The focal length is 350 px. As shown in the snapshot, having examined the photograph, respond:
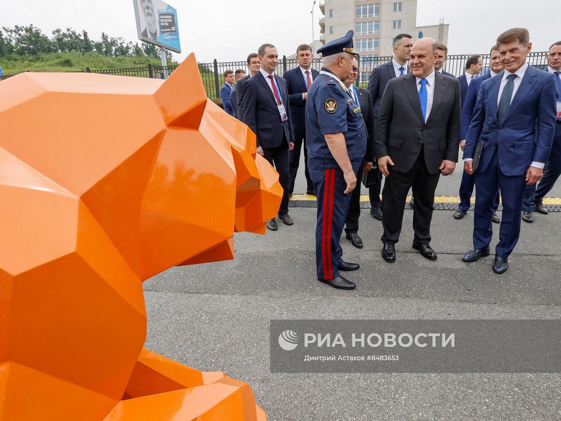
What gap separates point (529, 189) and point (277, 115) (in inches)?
126

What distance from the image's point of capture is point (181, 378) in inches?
50.7

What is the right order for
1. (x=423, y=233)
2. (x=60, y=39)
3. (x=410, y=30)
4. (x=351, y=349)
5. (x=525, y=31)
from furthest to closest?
(x=60, y=39), (x=410, y=30), (x=423, y=233), (x=525, y=31), (x=351, y=349)

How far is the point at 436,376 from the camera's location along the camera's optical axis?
6.60ft

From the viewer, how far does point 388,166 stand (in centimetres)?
331

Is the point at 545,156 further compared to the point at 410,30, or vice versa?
the point at 410,30

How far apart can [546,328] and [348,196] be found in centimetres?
159

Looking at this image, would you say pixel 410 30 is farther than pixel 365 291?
Yes

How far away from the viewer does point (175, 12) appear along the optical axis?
2020 centimetres

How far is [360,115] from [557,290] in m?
2.10

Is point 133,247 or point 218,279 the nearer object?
point 133,247

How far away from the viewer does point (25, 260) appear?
2.14 ft

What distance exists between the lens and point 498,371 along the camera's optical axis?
2.04 m

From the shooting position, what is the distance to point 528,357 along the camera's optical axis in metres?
2.15

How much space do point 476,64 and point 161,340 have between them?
606cm

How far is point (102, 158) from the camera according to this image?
0.81m

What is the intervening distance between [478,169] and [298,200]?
8.27 feet

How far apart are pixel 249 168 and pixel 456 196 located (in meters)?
5.00

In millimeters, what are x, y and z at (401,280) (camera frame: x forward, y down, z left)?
(3064, 600, -1036)

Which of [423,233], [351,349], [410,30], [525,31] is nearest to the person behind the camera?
[351,349]

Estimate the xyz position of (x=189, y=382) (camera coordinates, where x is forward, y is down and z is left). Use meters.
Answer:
(1.29, 0.63, 0.33)

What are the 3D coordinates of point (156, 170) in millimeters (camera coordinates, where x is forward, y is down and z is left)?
(877, -100, 313)

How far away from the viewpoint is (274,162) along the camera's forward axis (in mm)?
4371
